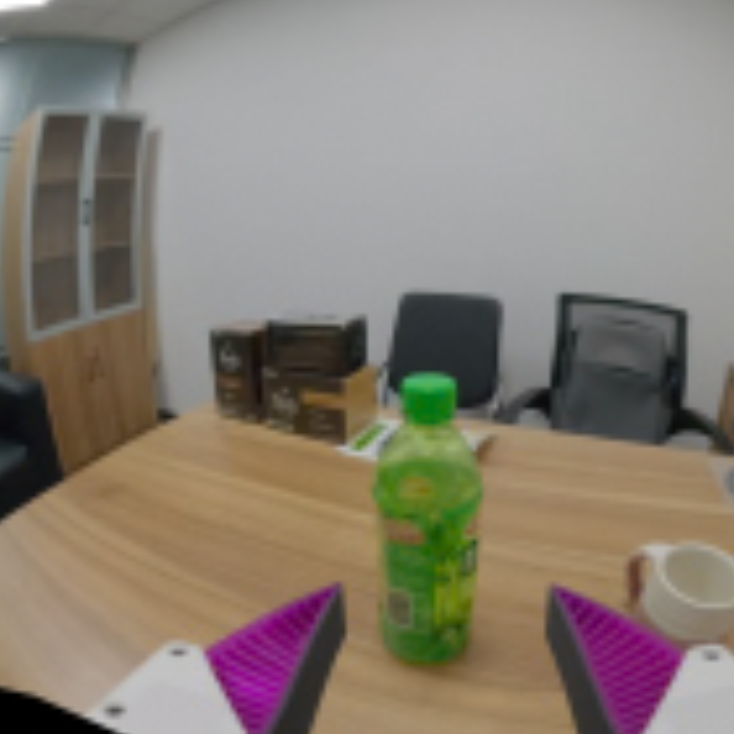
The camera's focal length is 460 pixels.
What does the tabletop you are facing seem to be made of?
Wood or wood laminate
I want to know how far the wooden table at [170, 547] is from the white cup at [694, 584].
~502 millimetres
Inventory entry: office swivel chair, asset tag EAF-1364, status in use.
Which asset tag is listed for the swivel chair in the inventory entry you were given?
The swivel chair's asset tag is EAF-1364.
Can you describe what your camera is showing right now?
I see an office with a large table holding a drink, a mug and some dark boxes, with chairs and a cabinet behind it and my gripper's two magenta fingers in front.
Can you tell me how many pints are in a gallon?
There are 8 pints in a gallon.
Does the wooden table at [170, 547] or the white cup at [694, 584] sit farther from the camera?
the wooden table
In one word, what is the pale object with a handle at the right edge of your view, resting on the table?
Mug
